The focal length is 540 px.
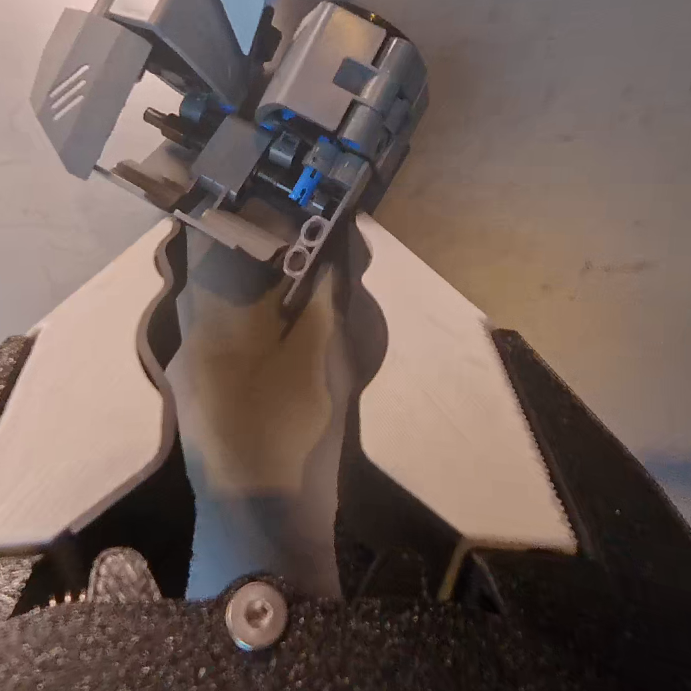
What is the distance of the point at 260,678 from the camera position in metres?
0.05

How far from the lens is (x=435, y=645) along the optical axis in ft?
0.18

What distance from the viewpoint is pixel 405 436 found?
80 millimetres

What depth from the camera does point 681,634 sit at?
64 mm

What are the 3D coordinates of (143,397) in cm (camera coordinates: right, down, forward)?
(-3.1, 0.7, 7.9)

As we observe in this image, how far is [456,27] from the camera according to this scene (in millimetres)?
159

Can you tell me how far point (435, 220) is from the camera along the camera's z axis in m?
0.15

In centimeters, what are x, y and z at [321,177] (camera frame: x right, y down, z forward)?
(-0.7, -4.1, 12.6)

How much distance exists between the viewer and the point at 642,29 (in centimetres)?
15.5

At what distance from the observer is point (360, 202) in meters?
0.15

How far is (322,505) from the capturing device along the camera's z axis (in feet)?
0.47

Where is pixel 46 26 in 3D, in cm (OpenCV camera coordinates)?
(-11.0, -11.7, 16.9)
